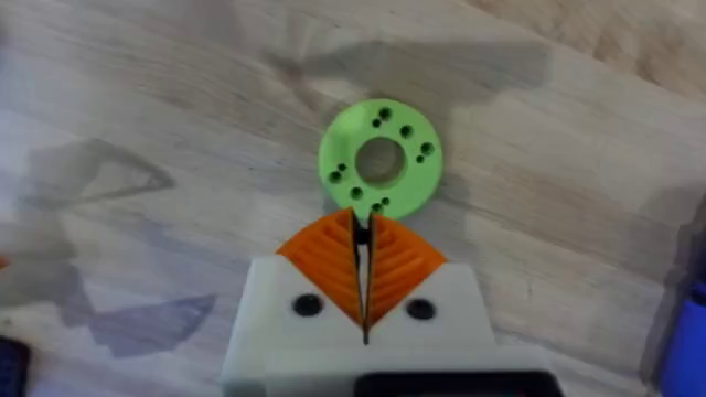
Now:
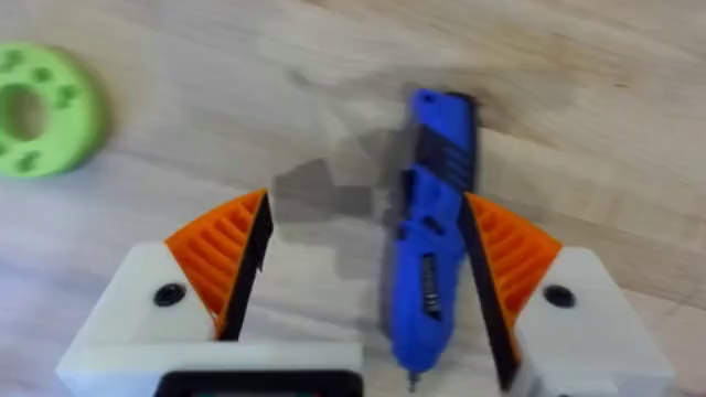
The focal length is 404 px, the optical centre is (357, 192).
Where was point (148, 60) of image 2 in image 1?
[486, 116]
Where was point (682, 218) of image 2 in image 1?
out of view
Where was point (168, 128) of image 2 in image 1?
[490, 181]
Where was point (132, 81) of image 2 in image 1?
[468, 135]
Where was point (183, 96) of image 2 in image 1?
[511, 153]
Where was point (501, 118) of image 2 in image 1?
out of view
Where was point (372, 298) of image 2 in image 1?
[636, 345]
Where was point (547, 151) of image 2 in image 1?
out of view
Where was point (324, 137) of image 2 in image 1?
[630, 200]
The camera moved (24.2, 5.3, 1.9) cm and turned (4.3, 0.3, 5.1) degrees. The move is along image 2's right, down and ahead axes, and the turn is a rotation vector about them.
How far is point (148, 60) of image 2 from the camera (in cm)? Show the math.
Same point in image 1: (486, 116)
Lens distortion: small
With the camera's turn undone = (486, 116) rotated by (-4.3, -0.3, -5.1) degrees = (476, 136)
Shift in x = 476 - 148 = 328 px
Pixels from centre = 476 - 357 = 119 px
Depth = (focal length × move right - pixels from centre × move ahead) / shift = (404 × 24.2 - 119 × 1.9) / 328 = (9776.8 - 226.1) / 328 = 9550.7 / 328 = 29.1 cm
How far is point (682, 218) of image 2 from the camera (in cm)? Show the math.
Same point in image 1: out of view, so can't triangulate
Depth ≈ 32.8 cm
